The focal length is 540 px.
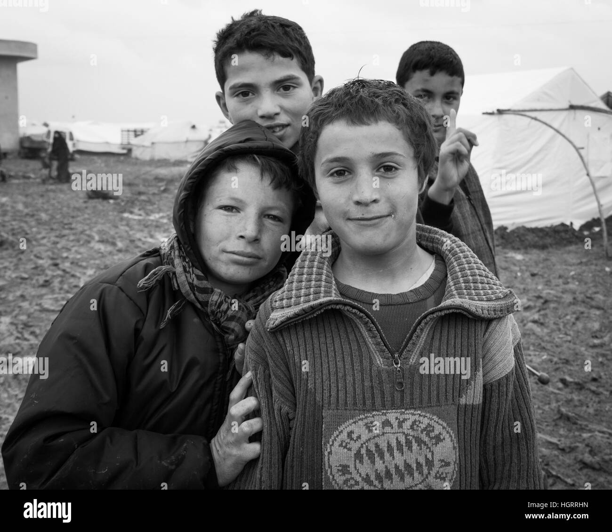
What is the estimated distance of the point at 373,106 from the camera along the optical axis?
5.21ft

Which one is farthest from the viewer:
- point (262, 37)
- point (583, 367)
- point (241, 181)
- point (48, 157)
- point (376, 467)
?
point (48, 157)

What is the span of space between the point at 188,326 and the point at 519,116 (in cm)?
1007

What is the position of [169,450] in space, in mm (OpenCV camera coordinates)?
(-395, 532, 1554)

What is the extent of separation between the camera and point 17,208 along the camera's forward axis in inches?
422

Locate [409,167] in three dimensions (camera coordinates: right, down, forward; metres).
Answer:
(0.31, -0.29, 1.58)

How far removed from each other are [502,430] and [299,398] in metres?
0.59

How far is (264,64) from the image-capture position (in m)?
2.26

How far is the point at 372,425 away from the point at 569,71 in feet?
36.7

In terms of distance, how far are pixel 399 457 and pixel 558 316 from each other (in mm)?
5506

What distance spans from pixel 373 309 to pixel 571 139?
10.4m

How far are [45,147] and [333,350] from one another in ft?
80.3

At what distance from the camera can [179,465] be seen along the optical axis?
1542 mm

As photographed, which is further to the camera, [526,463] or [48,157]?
[48,157]

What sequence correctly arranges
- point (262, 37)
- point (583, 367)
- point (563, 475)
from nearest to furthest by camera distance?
point (262, 37) → point (563, 475) → point (583, 367)

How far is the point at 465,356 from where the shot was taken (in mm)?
1509

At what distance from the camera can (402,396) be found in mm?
1488

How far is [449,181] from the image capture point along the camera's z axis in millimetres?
2252

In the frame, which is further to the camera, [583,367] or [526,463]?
[583,367]

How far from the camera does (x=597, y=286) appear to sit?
735cm

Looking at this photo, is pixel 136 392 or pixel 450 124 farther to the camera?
pixel 450 124

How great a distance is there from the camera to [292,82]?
7.52 feet

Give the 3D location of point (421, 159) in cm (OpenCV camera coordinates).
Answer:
(36, -33, 166)
